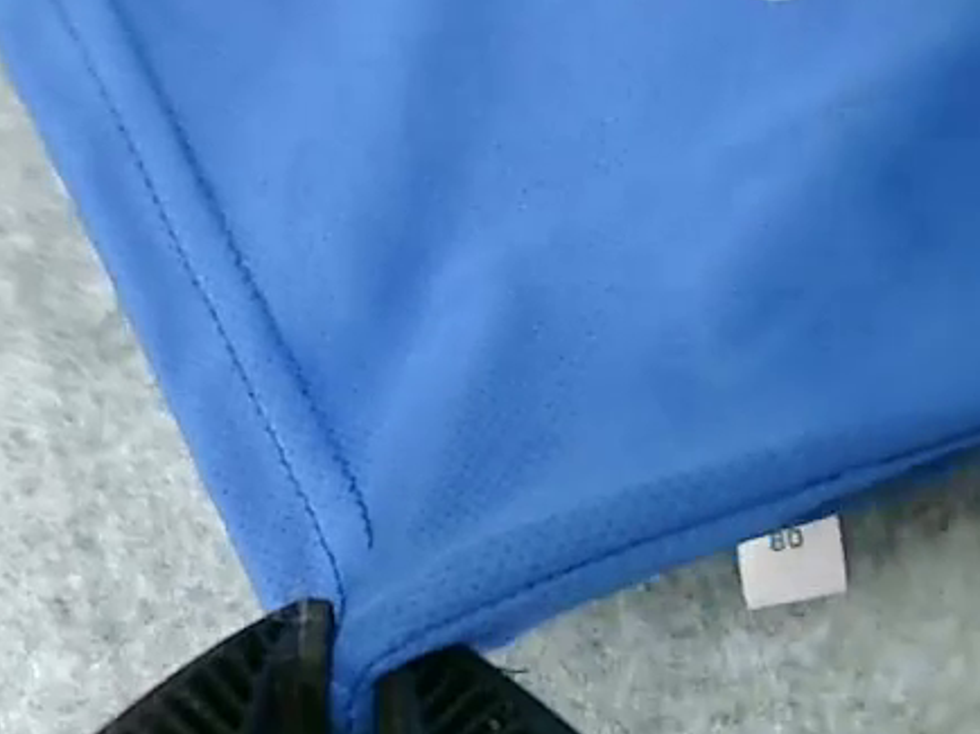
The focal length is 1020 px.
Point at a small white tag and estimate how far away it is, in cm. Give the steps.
Position in the image: (791, 563)
Edges: (740, 575), (846, 552)
Span in pixels = √((846 − 740)² + (575 − 552)²) = 108 px
True span ≈ 1.4 cm
Depth = focal length × true span / span in pixels = 1020 × 1.4 / 108 = 13.2 cm
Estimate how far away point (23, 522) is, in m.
0.161
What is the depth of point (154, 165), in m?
0.137
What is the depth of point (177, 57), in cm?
13.7
